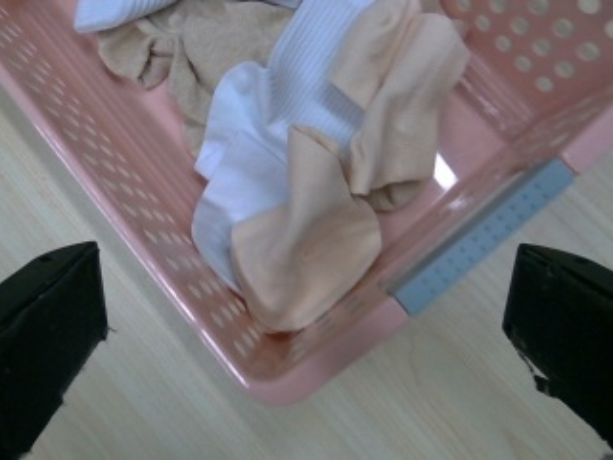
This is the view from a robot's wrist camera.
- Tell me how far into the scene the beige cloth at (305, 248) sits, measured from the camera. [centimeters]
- 20.3 centimeters
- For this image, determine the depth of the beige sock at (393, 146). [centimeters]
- 20.7 centimeters
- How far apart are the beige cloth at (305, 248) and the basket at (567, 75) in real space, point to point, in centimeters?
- 14.9 centimeters
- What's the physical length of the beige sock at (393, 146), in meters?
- 0.093 meters
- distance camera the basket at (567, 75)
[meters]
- 0.195 meters
